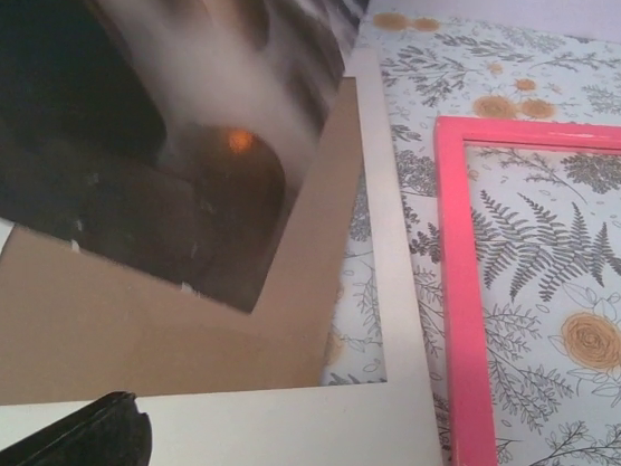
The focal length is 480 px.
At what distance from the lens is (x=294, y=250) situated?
337 mm

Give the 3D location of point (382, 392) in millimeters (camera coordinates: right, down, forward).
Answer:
(41, 91, 267)

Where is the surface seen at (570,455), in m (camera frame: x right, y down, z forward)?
(0.142, 0.122, 0.242)

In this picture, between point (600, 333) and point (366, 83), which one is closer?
point (600, 333)

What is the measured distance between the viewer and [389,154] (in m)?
0.39

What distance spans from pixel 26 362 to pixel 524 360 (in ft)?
0.98

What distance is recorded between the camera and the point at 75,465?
0.267ft

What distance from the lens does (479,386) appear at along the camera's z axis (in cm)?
25.3

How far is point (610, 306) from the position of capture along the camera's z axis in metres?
0.30

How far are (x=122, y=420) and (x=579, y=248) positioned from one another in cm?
33.0

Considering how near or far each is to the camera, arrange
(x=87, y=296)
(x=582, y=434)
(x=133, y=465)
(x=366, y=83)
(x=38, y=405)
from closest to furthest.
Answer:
1. (x=133, y=465)
2. (x=582, y=434)
3. (x=38, y=405)
4. (x=87, y=296)
5. (x=366, y=83)

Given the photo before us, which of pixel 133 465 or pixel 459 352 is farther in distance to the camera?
pixel 459 352

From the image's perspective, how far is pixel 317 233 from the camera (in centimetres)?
34.6

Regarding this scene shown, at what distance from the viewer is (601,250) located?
32.5 centimetres

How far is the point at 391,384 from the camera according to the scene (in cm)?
26.9

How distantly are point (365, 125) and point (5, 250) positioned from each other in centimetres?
28.4

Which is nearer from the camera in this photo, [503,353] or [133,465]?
[133,465]

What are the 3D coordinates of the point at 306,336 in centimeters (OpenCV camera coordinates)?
(-0.2, 6.4, 29.6)

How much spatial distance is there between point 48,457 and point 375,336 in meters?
0.24

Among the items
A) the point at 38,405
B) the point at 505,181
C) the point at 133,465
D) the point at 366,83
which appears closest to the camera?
the point at 133,465

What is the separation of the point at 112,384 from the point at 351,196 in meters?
0.20

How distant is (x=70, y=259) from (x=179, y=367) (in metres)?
0.12

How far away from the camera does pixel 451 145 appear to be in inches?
14.81
